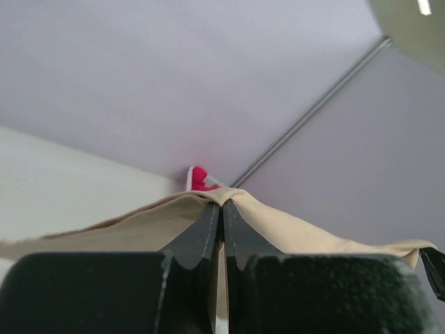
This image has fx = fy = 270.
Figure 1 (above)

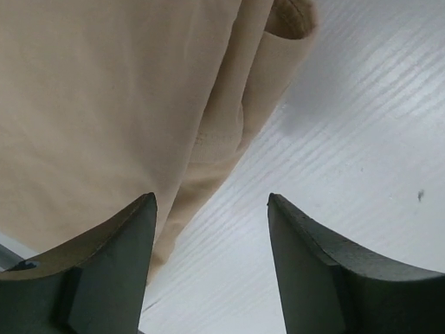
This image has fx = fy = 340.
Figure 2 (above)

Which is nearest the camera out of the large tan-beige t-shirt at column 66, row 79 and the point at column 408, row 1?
The point at column 408, row 1.

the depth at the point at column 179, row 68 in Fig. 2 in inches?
5.2 inches.

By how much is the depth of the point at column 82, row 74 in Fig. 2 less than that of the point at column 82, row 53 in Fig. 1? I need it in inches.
21.2 inches.

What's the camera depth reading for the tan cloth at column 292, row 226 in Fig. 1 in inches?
8.9 inches.

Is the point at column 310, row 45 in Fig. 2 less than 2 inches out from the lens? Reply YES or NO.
NO.

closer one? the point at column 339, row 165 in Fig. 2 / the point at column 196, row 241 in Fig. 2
The point at column 339, row 165 in Fig. 2.

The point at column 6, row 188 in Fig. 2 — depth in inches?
7.9 inches.

